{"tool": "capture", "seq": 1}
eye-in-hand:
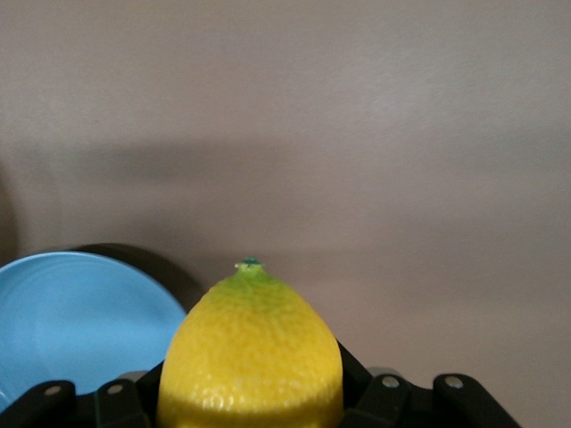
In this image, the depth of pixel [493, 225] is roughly 29 centimeters.
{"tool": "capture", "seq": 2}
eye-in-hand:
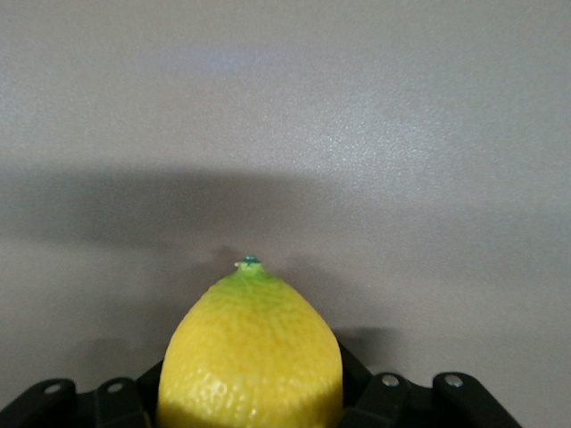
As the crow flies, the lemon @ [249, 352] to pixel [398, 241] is 8 centimeters.
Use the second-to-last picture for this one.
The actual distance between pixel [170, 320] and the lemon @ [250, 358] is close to 22 centimeters.
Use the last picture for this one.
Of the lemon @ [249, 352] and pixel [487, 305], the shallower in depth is the lemon @ [249, 352].
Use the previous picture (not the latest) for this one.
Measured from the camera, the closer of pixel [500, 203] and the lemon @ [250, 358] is the lemon @ [250, 358].
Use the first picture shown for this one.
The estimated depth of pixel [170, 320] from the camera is 28 centimeters.
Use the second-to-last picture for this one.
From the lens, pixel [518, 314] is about 30 centimeters away.
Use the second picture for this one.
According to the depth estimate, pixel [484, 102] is 14 centimeters from the camera.
